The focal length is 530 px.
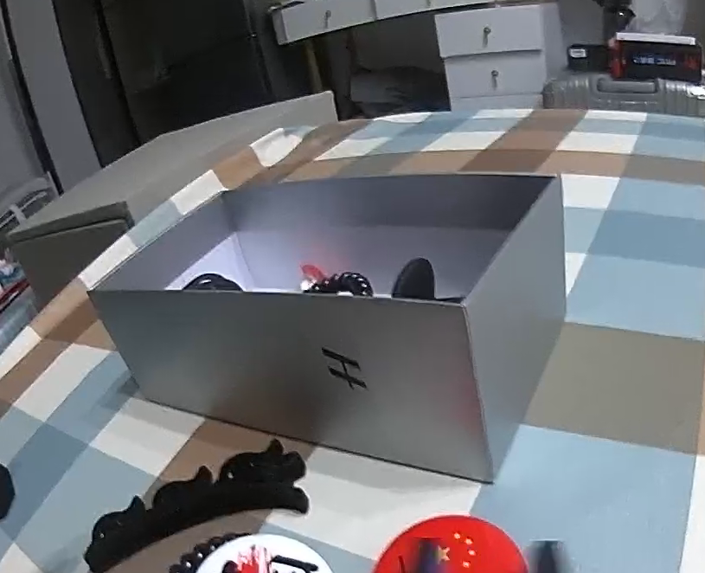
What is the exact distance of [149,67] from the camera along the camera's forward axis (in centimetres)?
222.8

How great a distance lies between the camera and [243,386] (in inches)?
7.51

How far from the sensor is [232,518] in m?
0.168

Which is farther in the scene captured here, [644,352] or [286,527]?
[644,352]

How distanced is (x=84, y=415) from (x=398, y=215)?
0.194 m

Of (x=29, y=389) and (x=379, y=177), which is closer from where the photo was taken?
(x=379, y=177)

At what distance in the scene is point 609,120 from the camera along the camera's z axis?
0.481 metres

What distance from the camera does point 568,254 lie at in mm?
258

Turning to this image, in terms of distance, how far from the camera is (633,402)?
160 millimetres

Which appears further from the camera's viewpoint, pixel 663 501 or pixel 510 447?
pixel 510 447

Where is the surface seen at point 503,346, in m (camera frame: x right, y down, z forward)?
(0.042, 0.017, 0.145)

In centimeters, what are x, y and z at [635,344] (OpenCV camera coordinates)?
(10.9, 1.9, 18.6)

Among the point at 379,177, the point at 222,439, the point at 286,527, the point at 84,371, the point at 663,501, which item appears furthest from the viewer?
the point at 84,371

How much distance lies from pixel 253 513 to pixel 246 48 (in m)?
2.064

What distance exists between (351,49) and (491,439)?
2.320 meters

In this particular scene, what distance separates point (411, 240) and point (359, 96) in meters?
1.911

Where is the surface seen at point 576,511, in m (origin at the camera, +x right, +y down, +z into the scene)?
(0.062, 0.063, 0.131)

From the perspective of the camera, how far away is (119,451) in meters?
0.223

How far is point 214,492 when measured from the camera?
0.550 ft

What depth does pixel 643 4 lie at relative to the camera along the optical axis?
5.258 ft

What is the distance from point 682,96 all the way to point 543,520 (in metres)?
1.393

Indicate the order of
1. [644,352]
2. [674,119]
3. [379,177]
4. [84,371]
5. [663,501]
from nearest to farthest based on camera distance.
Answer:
[663,501] < [644,352] < [379,177] < [84,371] < [674,119]

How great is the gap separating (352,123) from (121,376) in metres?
0.488
